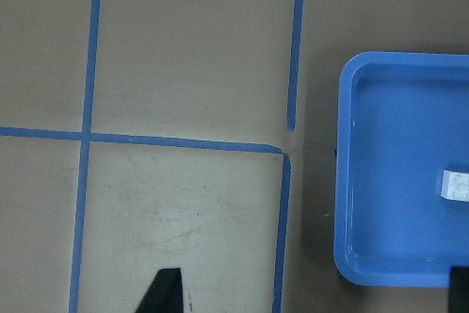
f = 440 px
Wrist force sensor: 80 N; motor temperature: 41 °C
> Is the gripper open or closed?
The gripper appears to be open.
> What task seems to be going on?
Picking up or placing a small object
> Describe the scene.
A blue tray with a small white block in it sits at the right on a grey-brown surface. Blue lines, like tape, form a grid across the rest of the surface. Two dark gripper fingers show at the bottom edge of the view.
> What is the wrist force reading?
The wrist force reading is 80 N.
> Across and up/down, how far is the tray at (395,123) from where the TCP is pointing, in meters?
0.12 m right, 0.01 m up
